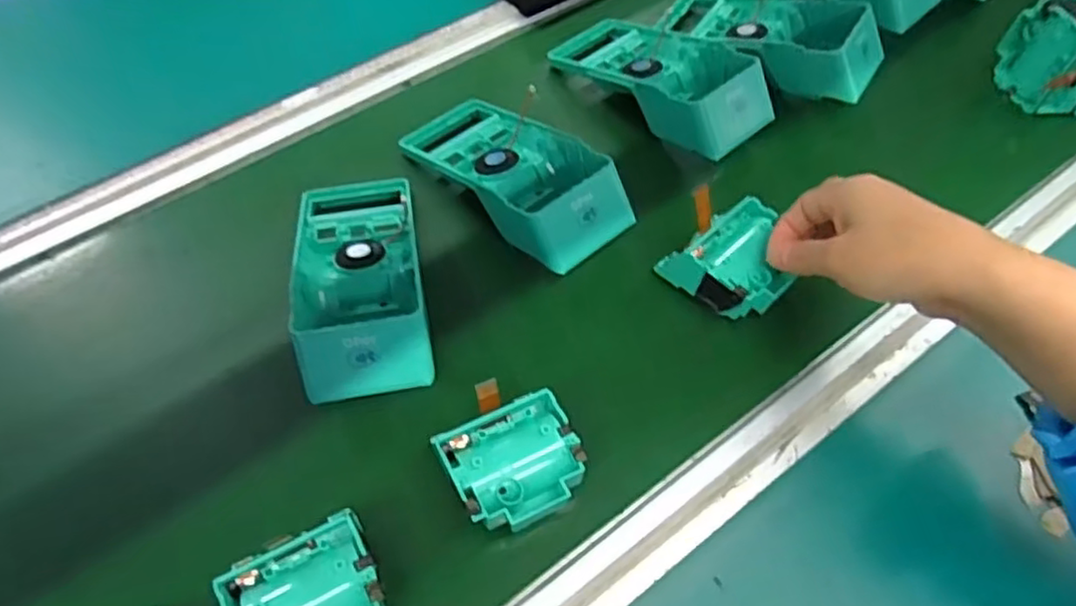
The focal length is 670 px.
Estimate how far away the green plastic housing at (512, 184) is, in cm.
50.5
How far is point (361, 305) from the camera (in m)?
0.44
